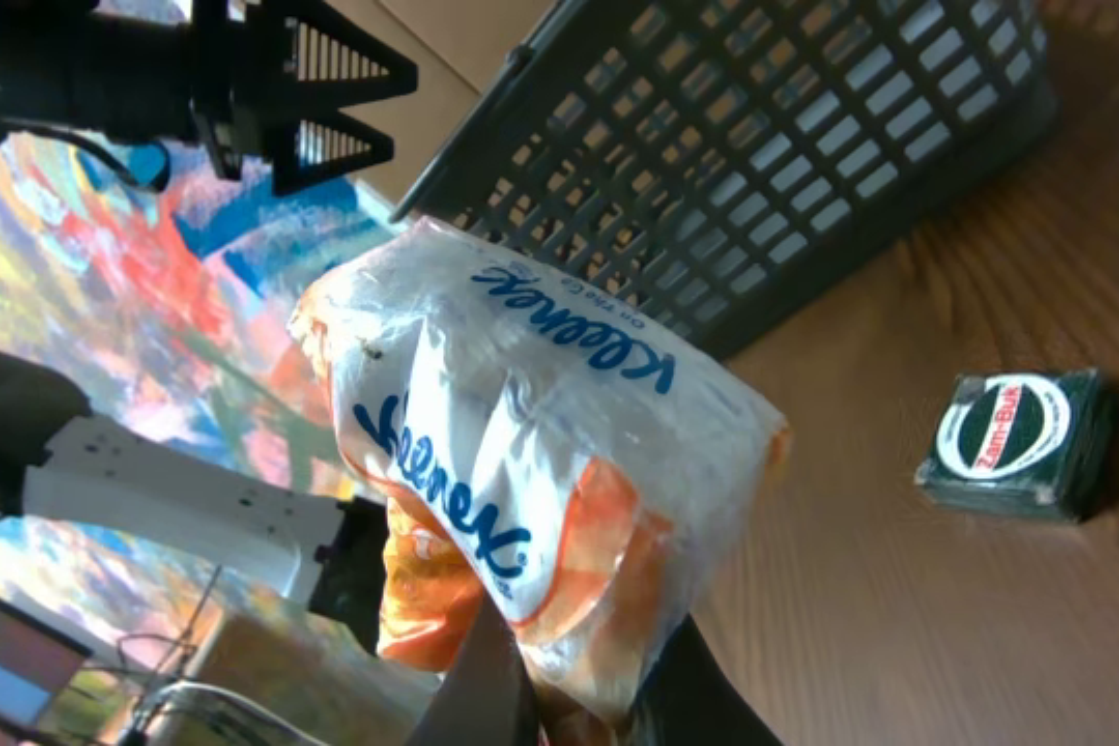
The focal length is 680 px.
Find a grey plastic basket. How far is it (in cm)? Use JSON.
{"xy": [711, 144], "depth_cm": 43.1}
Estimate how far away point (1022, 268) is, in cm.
37.2
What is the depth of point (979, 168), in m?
0.434
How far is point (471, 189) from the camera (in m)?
0.453
